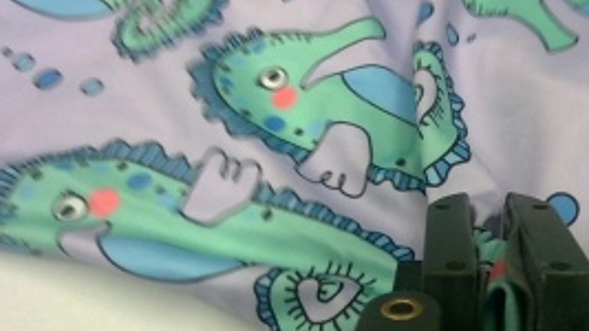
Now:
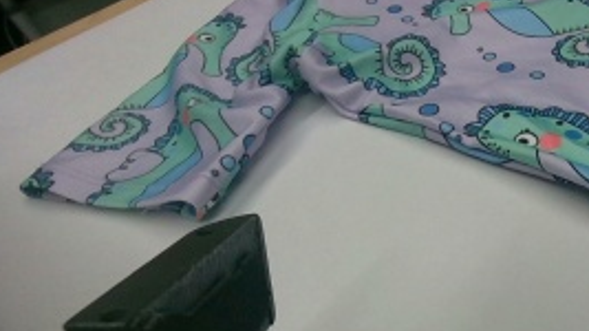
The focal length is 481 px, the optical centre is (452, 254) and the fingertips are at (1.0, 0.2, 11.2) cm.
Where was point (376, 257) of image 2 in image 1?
out of view
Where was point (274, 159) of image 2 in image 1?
out of view
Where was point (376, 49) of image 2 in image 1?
out of view
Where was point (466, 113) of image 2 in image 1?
out of view
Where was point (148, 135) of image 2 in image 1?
out of view
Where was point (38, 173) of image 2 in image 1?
out of view
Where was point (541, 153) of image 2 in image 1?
[69, 236]
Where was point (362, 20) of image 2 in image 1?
out of view
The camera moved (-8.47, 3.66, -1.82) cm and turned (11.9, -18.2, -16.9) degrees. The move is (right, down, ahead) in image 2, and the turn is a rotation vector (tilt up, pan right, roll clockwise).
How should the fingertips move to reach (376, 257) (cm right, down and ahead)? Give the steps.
Match in image 1: out of view, so can't triangulate
Depth by eye ≈ 16.1 cm
Right of the camera = (x - centre x) · depth / focal length = (376 - 452) · 16.1 / 481 = -2.5 cm
Down from the camera = (y - centre y) · depth / focal length = (257 - 254) · 16.1 / 481 = 0.1 cm
Offset = (right, down, depth) - fingertips = (-2.5, 0.1, 16.1) - (1.0, 0.2, 11.2) = (-3.5, -0.1, 4.9) cm
Is that point where the fingertips would close? no
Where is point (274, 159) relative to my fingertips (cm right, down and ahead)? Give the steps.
Match in image 1: out of view, so can't triangulate
Depth by eye ≈ 20.3 cm
Right of the camera = (x - centre x) · depth / focal length = (274 - 452) · 20.3 / 481 = -7.5 cm
Down from the camera = (y - centre y) · depth / focal length = (159 - 254) · 20.3 / 481 = -4.0 cm
Offset = (right, down, depth) - fingertips = (-7.5, -4.0, 20.3) - (1.0, 0.2, 11.2) = (-8.5, -4.2, 9.1) cm
Is that point where the fingertips would close? no
